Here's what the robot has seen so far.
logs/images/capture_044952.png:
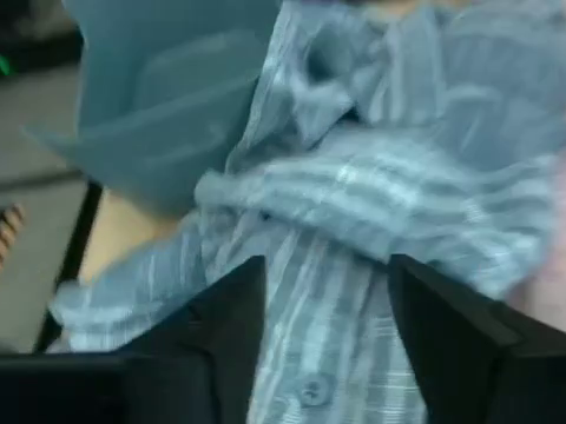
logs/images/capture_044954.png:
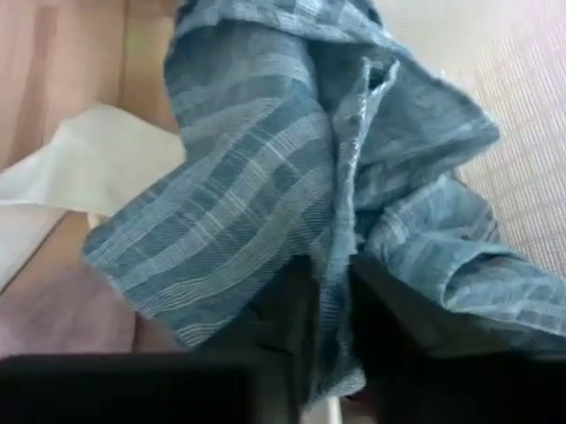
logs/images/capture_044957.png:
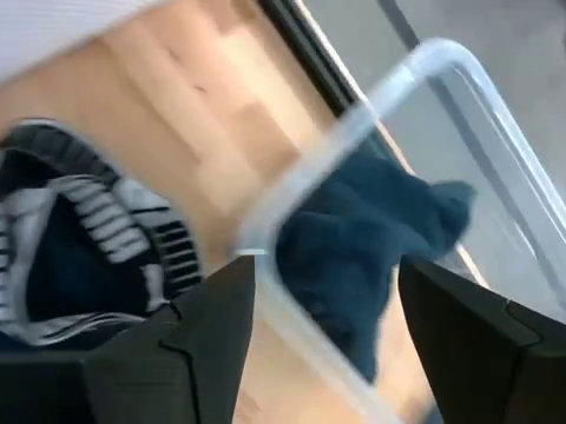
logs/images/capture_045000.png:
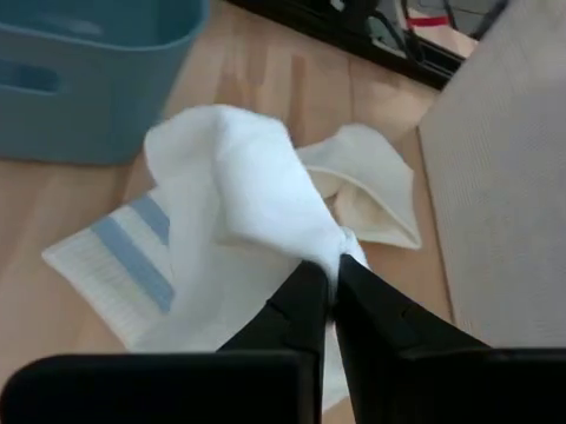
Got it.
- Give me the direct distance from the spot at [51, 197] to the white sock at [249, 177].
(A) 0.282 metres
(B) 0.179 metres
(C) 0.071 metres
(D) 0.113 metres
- B
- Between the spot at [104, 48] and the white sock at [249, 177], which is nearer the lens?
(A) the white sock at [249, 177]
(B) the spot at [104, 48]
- A
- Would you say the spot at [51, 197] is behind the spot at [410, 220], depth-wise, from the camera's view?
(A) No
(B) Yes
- A
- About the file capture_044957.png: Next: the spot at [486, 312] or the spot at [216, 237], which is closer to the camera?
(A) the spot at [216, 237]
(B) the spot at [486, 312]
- B
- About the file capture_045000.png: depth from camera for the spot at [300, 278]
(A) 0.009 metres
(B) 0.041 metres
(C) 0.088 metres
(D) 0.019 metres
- C
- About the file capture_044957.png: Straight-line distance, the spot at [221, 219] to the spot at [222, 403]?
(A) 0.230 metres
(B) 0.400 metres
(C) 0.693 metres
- A
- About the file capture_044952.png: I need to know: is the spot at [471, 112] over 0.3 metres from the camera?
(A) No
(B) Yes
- A
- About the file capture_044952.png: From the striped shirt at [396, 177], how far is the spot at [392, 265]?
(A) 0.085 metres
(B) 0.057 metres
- A
